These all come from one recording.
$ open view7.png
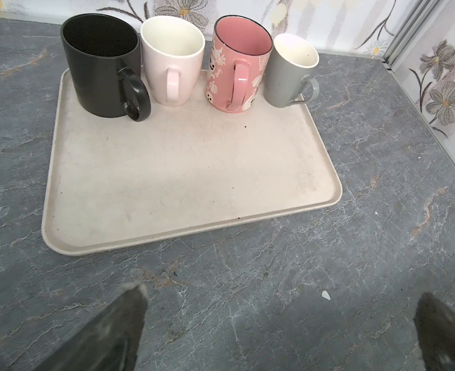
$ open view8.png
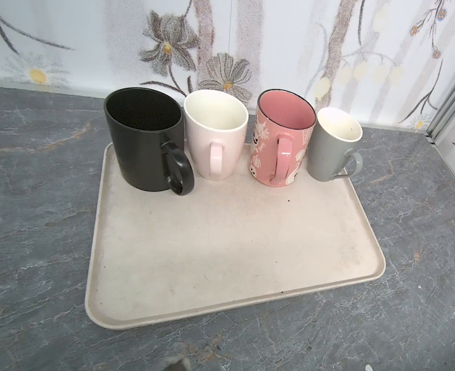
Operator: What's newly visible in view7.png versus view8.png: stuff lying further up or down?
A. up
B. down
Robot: B
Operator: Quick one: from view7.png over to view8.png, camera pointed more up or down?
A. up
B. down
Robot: A
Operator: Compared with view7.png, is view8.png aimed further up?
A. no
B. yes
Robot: B
